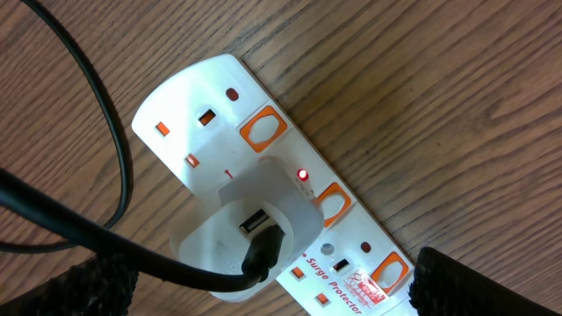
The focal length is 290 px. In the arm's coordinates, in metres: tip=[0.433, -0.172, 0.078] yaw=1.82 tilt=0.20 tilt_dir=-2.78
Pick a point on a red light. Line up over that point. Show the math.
Red light: at (305, 176)
Where the gripper would land: (278, 242)
Offset right in the picture ≈ 0.012 m
Offset up in the picture ≈ 0.011 m
Picture right, in the arm's axes = (cos(yaw), sin(yaw)) = (cos(1.82), sin(1.82)) = (-0.247, 0.969)
Picture up, in the arm's axes = (-sin(yaw), cos(yaw)) = (-0.969, -0.247)
Move = offset right * picture right + offset up * picture up = 0.012 * (-0.247, 0.969) + 0.011 * (-0.969, -0.247) = (-0.014, 0.009) m
New position = tip + move = (0.433, -0.172) + (-0.014, 0.009) = (0.419, -0.163) m
Length of the move = sqrt((-0.014)^2 + 0.009^2) = 0.017 m
Already lined up (within 0.02 m)? 0.017 < 0.02, so yes
